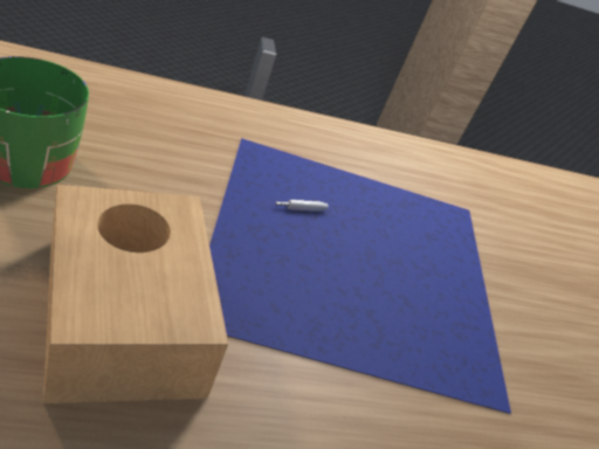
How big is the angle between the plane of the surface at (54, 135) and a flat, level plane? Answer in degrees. Roughly 87 deg.
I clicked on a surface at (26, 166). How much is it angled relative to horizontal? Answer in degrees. Roughly 83 deg.
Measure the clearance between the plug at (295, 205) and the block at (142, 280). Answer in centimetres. Roughly 11 cm.
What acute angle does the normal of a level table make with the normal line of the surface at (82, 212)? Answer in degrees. Roughly 0 deg.
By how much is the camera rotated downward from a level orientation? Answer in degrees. Roughly 38 deg.
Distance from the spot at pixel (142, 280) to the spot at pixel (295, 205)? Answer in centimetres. Roughly 23 cm.
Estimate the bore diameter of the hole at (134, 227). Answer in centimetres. Roughly 5 cm.
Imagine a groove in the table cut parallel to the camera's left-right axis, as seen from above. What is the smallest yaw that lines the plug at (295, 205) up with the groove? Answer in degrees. Roughly 16 deg.
